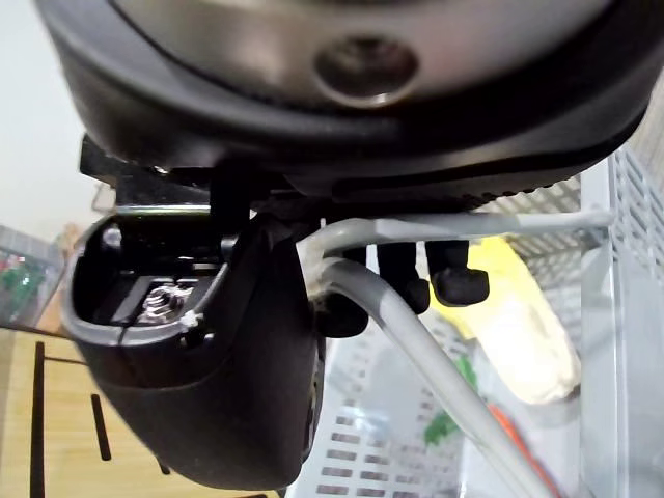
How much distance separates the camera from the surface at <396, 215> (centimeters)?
9.0 cm
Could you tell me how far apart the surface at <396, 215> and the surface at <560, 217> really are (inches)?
4.3 in
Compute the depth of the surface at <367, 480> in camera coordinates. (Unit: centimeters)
27.1 cm
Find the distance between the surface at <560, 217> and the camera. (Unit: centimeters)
15.0 cm
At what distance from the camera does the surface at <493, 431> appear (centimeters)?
9.7 cm
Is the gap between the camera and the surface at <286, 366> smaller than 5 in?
yes
